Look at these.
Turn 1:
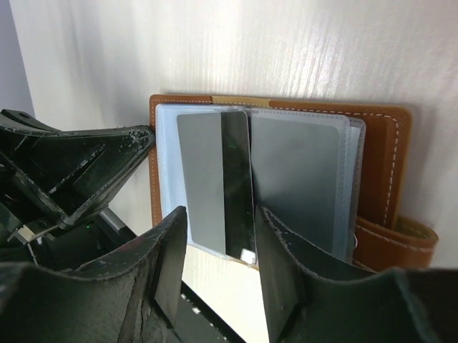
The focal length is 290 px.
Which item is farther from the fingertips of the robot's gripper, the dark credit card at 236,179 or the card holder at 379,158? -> card holder
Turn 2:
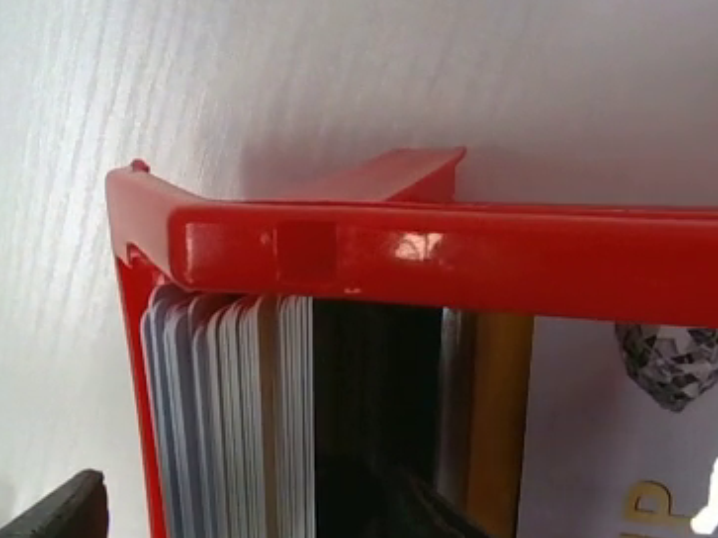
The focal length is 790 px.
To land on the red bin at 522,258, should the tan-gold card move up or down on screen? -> up
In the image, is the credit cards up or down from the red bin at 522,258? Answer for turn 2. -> down
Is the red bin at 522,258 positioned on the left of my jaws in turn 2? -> No
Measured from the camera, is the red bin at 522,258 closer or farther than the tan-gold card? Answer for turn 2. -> closer
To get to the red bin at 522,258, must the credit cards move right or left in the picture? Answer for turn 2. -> right
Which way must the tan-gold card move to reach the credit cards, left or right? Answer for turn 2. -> left
